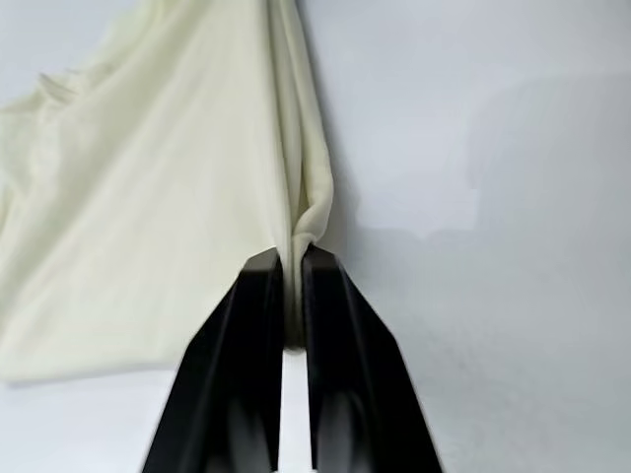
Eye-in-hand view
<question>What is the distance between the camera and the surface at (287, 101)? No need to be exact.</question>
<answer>The surface at (287, 101) sits about 12 centimeters away.</answer>
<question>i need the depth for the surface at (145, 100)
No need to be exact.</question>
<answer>It's roughly 18 centimeters from the lens.</answer>
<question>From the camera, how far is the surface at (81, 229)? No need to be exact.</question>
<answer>19 centimeters or so.</answer>
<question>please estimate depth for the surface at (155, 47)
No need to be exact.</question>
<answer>Close to 18 centimeters.</answer>
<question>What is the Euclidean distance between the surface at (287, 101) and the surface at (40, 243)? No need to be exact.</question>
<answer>roughly 20 centimeters</answer>
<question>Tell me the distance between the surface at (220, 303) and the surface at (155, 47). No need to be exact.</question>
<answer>Roughly 19 centimeters.</answer>
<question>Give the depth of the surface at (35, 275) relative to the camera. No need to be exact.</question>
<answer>It's roughly 20 centimeters from the lens.</answer>
